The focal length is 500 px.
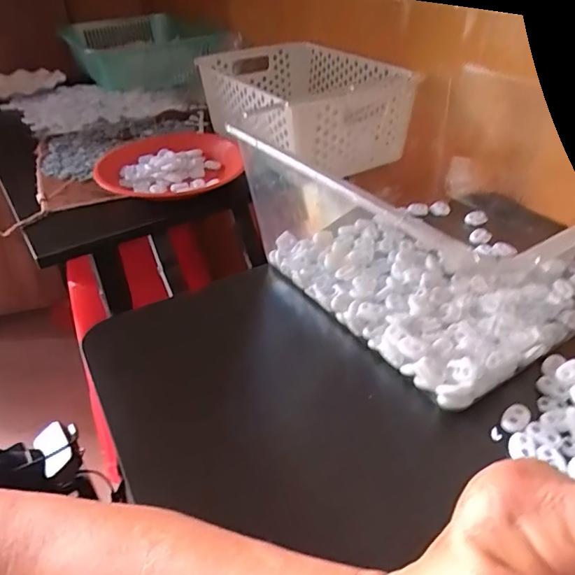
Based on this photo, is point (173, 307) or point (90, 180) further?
point (90, 180)

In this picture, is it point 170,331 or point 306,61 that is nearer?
point 170,331

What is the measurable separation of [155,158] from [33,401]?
4.291 feet

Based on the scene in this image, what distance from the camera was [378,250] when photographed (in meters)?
0.51

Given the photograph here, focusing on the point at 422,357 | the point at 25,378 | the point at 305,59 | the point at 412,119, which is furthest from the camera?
the point at 25,378

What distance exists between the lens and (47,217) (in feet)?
2.00

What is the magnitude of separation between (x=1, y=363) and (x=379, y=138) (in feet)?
4.83

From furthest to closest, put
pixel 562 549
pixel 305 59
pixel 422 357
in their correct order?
pixel 305 59 → pixel 422 357 → pixel 562 549

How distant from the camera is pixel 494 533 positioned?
0.15m

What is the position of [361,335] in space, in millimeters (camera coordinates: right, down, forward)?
(60, 39, 406)

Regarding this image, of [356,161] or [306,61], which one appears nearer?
[356,161]

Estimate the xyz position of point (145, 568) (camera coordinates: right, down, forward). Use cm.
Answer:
(-6.1, 12.0, 21.5)

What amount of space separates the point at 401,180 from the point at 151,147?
0.35 metres

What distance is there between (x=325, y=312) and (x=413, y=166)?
321 mm

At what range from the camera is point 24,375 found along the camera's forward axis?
1.64 meters

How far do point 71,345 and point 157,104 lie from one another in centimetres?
94.2

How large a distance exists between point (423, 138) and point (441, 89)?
0.251 feet

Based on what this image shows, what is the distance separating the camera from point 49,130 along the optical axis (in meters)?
0.84

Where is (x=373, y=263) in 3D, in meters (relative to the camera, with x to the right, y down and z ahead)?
(0.083, -0.023, 0.486)

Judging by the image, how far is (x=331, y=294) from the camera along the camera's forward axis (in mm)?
440

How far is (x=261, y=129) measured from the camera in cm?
46.7

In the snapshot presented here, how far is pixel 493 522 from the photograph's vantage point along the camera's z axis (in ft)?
0.49

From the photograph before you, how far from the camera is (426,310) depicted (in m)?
0.41
